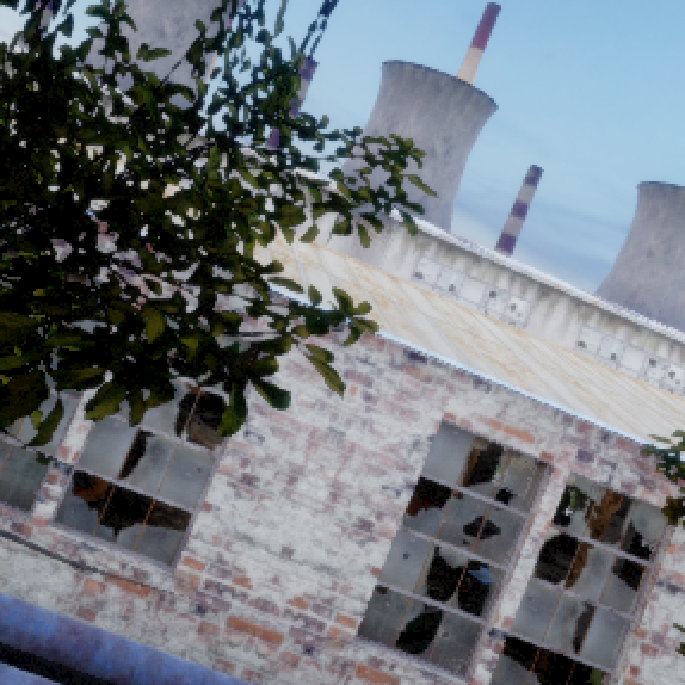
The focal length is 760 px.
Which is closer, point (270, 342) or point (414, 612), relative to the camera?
point (270, 342)

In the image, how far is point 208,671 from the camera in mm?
8797

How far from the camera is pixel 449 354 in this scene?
11.1m

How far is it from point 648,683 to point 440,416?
4.75 m

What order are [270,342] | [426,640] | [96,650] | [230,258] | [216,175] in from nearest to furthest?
[270,342] < [230,258] < [216,175] < [96,650] < [426,640]

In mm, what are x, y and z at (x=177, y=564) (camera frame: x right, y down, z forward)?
(-2170, 2723, 10670)

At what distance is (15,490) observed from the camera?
1076cm

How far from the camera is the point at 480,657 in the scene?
11.6 metres

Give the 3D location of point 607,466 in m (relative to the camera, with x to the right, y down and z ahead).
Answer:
(3.63, 1.55, 11.39)

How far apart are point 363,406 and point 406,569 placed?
27.1 ft

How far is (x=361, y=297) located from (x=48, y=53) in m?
9.77

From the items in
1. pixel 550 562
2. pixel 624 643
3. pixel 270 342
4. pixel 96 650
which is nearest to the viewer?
pixel 270 342

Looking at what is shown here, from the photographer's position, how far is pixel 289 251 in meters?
13.5

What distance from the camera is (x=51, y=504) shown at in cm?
1026

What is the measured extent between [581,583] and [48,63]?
47.7ft

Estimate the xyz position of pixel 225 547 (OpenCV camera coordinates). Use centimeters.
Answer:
(-156, 253, 1073)

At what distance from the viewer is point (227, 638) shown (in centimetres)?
1097

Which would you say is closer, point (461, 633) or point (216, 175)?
point (216, 175)

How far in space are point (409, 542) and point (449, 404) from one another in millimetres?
9186

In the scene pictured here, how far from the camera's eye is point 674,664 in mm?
12068

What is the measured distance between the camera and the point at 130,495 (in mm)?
15048

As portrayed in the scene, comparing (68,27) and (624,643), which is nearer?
(68,27)

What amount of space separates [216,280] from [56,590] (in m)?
8.94
